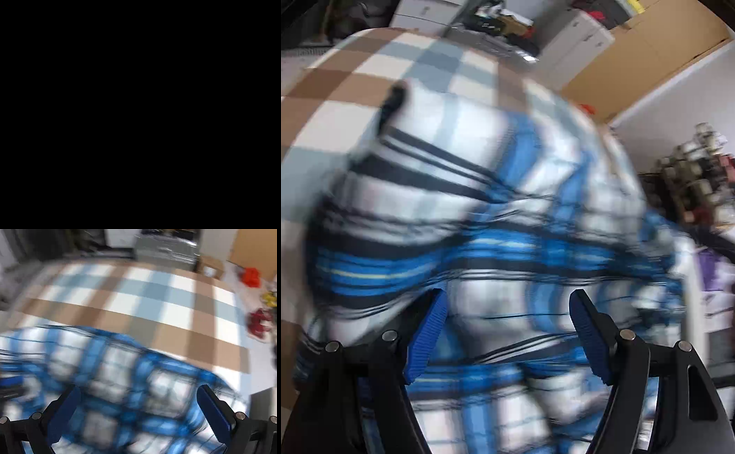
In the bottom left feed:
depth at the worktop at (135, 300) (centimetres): 30
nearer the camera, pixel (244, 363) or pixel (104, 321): pixel (244, 363)
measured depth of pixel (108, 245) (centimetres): 107
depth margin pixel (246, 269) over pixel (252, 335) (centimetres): 19
